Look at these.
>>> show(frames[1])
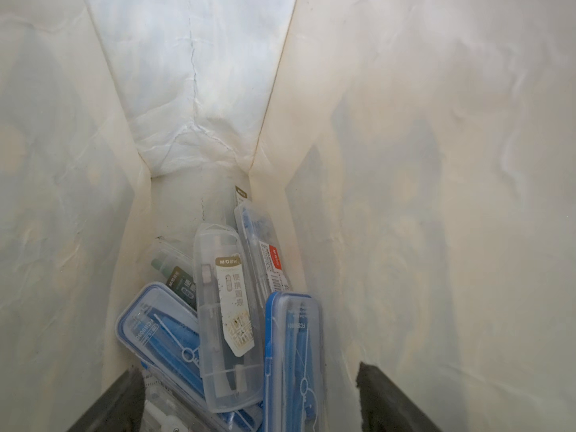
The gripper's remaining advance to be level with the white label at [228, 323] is 85 mm.
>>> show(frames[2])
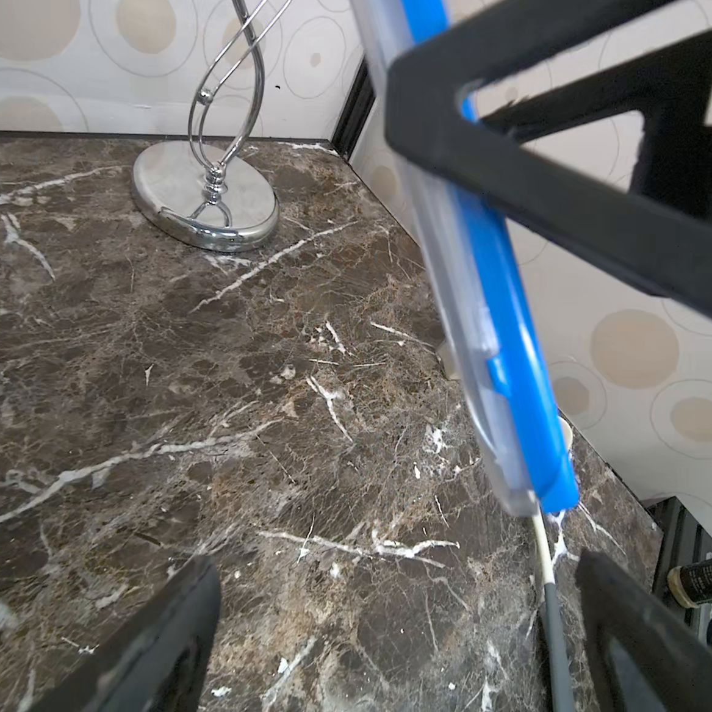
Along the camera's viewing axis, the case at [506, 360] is 90 mm out.
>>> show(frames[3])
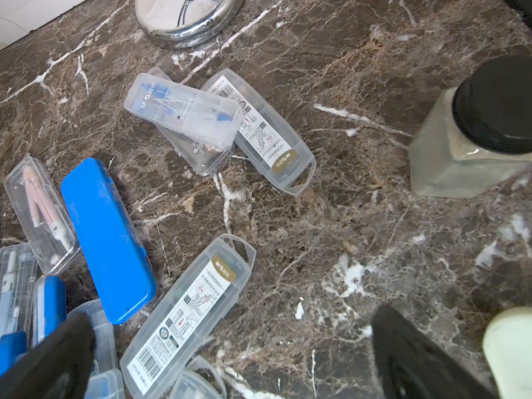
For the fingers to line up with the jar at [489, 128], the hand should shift 116 mm right.
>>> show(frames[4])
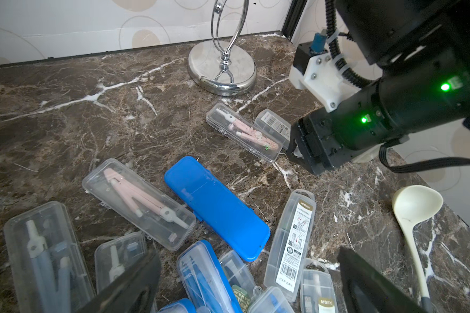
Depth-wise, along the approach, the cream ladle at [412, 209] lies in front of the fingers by 180 mm.
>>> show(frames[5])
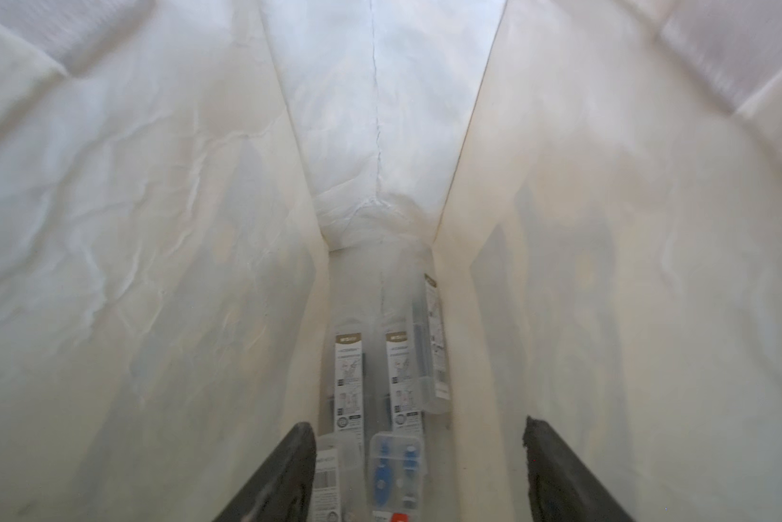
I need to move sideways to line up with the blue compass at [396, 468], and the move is 17 mm left.
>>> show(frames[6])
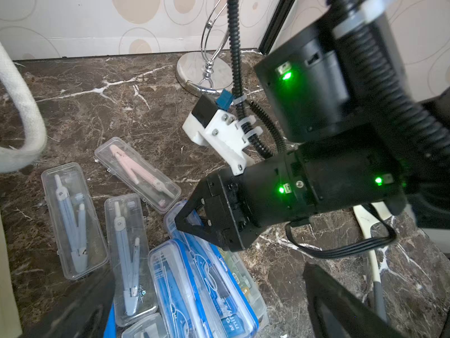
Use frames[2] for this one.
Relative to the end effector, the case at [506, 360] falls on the right.
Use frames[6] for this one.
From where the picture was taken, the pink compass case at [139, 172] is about 287 mm away.
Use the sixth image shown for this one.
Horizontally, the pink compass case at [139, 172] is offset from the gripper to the left.
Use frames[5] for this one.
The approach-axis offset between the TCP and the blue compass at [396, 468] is 91 mm.
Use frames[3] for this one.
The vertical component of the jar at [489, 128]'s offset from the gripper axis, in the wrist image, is 42 mm up.
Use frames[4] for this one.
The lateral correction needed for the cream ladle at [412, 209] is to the right.
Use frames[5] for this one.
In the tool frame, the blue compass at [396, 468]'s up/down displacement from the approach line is 161 mm down.
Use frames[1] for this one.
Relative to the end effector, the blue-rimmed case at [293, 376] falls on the right.
